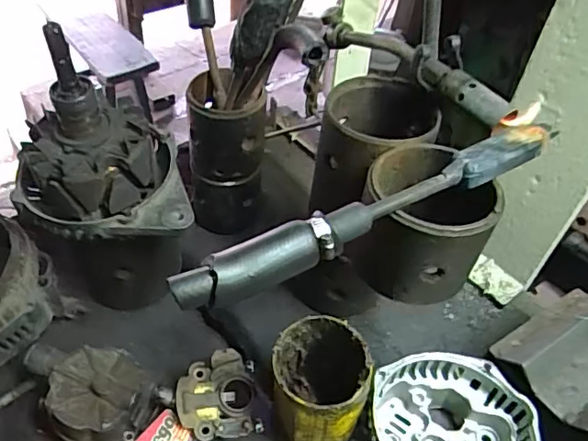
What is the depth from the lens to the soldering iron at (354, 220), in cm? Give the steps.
Edge pixels: (174, 299), (549, 138)
Physical size across the line of sight ≈ 25.0 cm
Size in pixels = √((549 - 174)² + (299 - 138)²) = 408 px
Focal length ≈ 540 px
Depth = focal length × physical size / size in pixels = 540 × 25.0 / 408 = 33.1 cm
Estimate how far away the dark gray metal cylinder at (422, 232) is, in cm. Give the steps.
Edge pixels: (456, 149), (383, 296)
Physical size across the line of sight ≈ 11.7 cm
Size in pixels = √((456 - 383)² + (296 - 149)²) = 164 px
Depth = focal length × physical size / size in pixels = 540 × 11.7 / 164 = 38.5 cm
